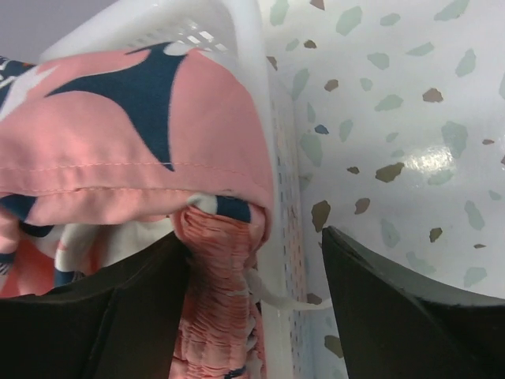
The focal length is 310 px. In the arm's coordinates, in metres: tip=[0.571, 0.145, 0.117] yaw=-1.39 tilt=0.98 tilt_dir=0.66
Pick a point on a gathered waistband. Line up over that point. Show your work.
Gathered waistband: pixel (217, 276)
Going straight down, the gripper lands at: (331, 213)
Error right in the picture ≈ 0.008 m (measured parallel to the ground, though from here the point appears left of the landing spot)
Error up in the picture ≈ -0.011 m
Picture right, in the arm's axes = (cos(yaw), sin(yaw)) = (cos(-1.39), sin(-1.39)) = (0.180, -0.984)
Picture up, in the arm's axes = (-sin(yaw), cos(yaw)) = (0.984, 0.180)
Move = error right × picture right + error up × picture up = 0.008 × (0.180, -0.984) + (-0.011) × (0.984, 0.180) = (-0.009, -0.010) m
Target = tip + move = (0.571, 0.145) + (-0.009, -0.010) = (0.562, 0.135) m
Length of the move = √((-0.009)² + (-0.010)²) = 0.013 m
Lined up before the move (within 0.02 m)? 0.013 < 0.02, so yes
